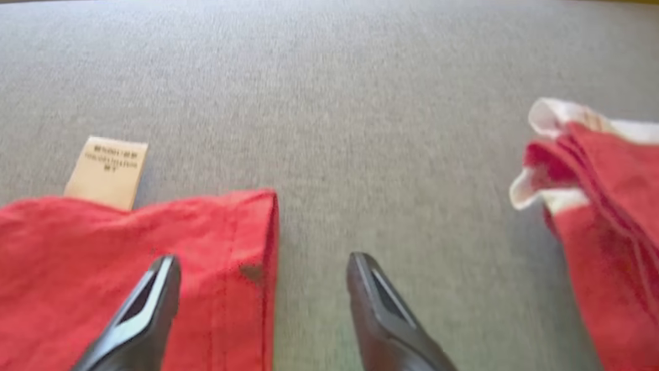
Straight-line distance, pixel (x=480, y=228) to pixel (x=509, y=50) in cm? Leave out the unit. 12.4
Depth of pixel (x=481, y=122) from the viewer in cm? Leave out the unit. 21.0
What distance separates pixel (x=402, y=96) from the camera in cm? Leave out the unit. 22.0
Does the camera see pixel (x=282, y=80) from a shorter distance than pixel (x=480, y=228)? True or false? False.
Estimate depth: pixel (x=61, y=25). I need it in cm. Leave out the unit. 25.5
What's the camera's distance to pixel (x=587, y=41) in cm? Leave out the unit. 26.1
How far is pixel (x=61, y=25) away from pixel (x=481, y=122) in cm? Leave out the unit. 26.4
